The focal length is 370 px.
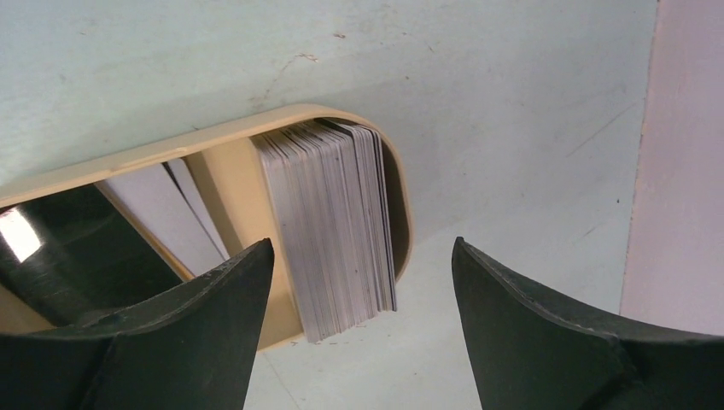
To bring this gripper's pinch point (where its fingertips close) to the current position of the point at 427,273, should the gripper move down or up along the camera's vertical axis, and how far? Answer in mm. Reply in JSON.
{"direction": "down", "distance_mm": 30}

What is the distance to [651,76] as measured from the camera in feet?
0.858

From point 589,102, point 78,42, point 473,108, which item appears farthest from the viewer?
point 589,102

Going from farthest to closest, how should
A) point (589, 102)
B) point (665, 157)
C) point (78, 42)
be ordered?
point (665, 157) > point (589, 102) > point (78, 42)

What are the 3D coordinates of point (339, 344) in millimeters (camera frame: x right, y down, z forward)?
(-17, 94, 247)

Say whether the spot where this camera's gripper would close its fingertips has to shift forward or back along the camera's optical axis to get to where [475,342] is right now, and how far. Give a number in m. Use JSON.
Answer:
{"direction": "back", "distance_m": 0.032}

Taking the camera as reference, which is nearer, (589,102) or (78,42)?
(78,42)

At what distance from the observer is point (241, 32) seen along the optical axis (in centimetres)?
16.4

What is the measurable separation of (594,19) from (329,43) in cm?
17.3

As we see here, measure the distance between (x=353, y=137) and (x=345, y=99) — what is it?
6.2 cm

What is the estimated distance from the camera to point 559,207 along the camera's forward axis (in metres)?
0.275

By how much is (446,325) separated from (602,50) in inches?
8.52

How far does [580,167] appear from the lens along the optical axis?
26.9 cm

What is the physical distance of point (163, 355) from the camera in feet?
0.220

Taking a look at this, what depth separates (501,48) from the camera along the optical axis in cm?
21.2

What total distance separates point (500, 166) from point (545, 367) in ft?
0.614

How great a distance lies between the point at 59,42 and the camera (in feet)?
0.470

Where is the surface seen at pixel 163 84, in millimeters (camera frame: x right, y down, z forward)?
(-89, -53, 160)

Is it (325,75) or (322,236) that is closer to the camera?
(322,236)

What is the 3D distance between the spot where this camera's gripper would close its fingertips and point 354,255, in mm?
7

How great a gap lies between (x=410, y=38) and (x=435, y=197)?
94 millimetres

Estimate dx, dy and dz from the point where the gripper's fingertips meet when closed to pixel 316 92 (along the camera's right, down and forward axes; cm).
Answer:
(-2.3, -7.3, 3.5)

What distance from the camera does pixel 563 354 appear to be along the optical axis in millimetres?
66

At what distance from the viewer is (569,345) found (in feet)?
0.210

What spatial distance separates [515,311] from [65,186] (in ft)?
0.483

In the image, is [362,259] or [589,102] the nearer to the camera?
[362,259]

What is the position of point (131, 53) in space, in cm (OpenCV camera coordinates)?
(-9.8, -6.4, 15.3)
